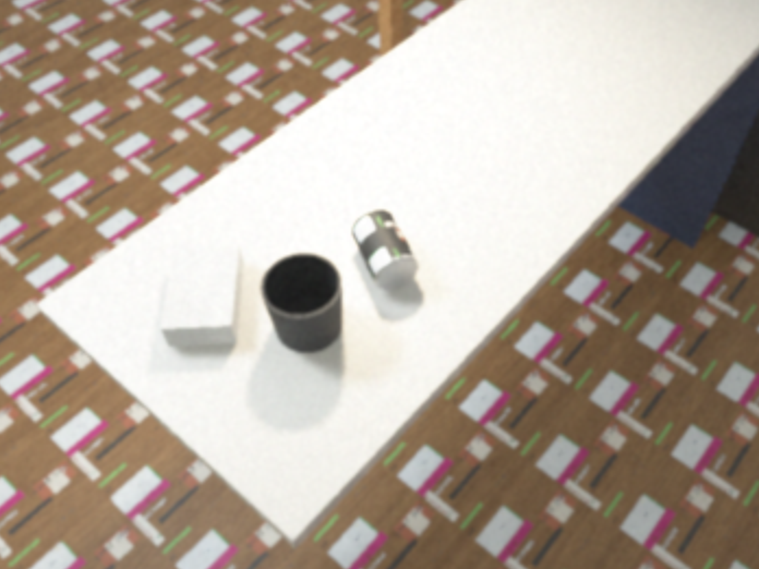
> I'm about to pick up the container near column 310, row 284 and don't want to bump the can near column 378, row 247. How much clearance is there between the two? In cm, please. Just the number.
5.7
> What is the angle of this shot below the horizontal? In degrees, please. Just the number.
54
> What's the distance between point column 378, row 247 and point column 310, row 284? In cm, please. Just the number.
11.4
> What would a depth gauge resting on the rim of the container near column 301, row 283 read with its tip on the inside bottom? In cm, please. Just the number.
9.8
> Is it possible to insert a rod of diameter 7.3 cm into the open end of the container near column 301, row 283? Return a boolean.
true
